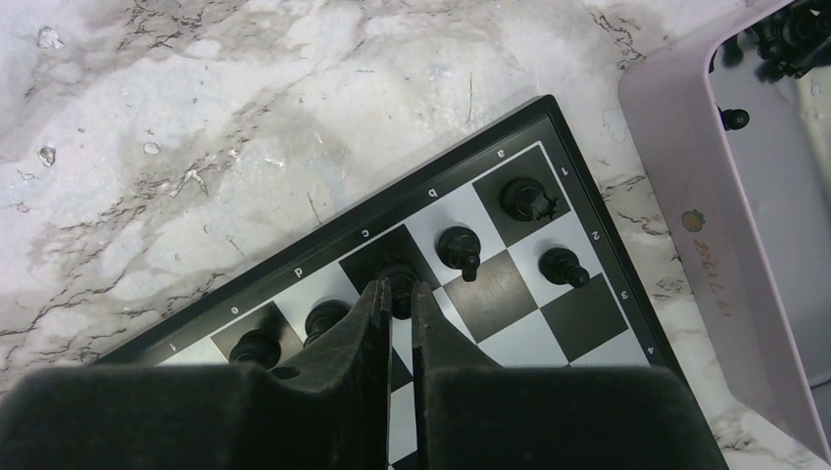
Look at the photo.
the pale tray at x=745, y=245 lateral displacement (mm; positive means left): -128
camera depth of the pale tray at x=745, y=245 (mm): 158
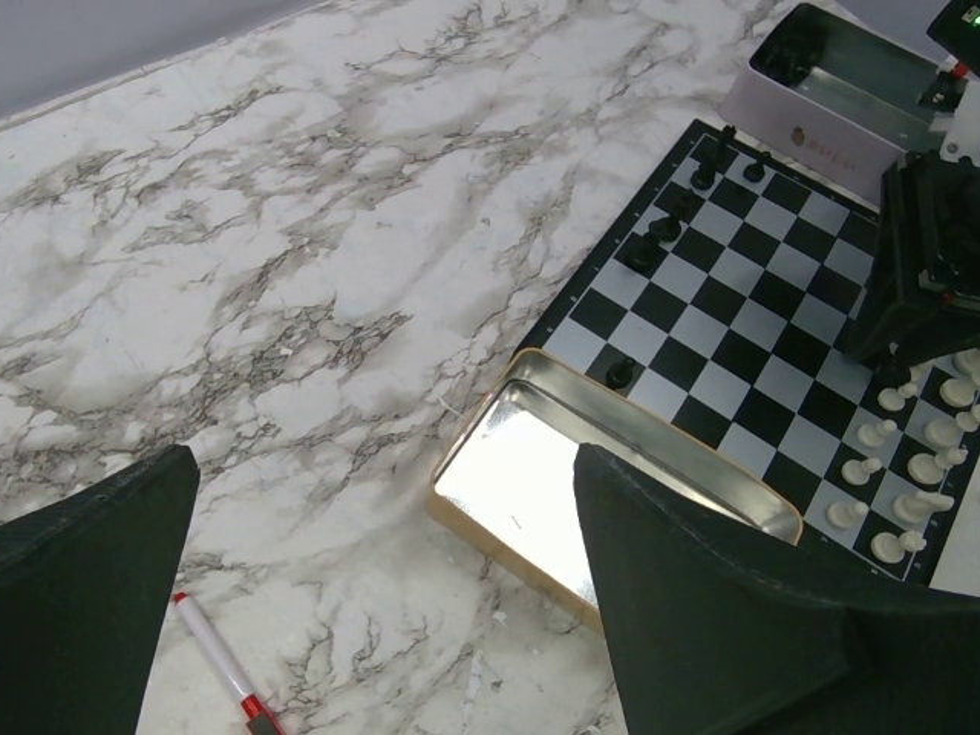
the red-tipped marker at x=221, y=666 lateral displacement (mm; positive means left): +101
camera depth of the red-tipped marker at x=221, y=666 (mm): 371
